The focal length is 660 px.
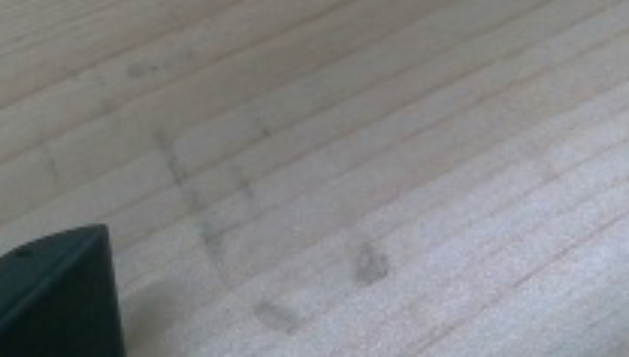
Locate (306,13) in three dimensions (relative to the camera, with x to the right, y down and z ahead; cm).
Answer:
(-0.1, -3.4, 13.8)

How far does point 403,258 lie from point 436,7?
0.184 feet

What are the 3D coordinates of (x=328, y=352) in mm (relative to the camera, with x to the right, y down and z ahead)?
(2, 29, 106)

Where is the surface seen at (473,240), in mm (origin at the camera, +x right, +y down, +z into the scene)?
(28, 11, 114)

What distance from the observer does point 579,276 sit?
0.110 m

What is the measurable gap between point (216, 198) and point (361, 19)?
0.048 metres

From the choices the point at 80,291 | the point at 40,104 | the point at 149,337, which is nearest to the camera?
the point at 80,291

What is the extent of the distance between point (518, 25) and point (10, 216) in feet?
0.341

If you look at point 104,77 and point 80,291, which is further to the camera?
point 104,77

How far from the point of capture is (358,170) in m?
0.121

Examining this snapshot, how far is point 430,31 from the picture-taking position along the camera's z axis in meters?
0.134

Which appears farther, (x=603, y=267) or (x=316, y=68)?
(x=316, y=68)

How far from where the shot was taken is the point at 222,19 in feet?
0.451

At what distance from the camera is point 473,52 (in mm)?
132

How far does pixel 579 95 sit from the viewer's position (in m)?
0.126

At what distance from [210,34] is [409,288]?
6.6 cm

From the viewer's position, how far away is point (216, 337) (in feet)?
0.356

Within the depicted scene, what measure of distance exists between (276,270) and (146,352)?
0.081ft

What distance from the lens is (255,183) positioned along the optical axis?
121 millimetres

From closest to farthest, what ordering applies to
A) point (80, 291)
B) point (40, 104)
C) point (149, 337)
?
point (80, 291)
point (149, 337)
point (40, 104)

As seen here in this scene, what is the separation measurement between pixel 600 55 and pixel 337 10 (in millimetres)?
54

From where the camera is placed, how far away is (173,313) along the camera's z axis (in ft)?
0.364

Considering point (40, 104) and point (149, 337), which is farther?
point (40, 104)
